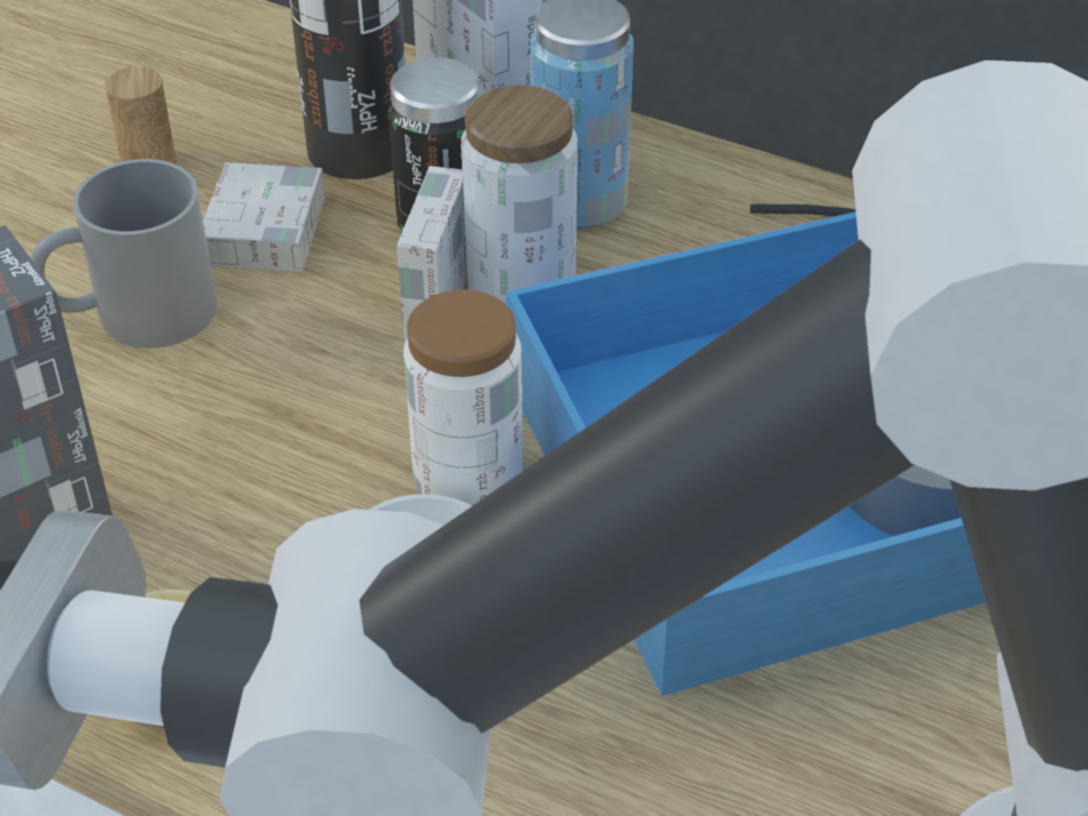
How far is the cylinder at (140, 115) from where the picture was taken? Tell me briefly.
Around 124.2 cm.
Given 26 cm, is the spot at pixel (1010, 189) nearer the camera than that? Return a boolean.
False
Distance of the box at (432, 241) relative to the cylinder at (140, 115)? Tell me briefly.
Somewhere around 27.3 cm.
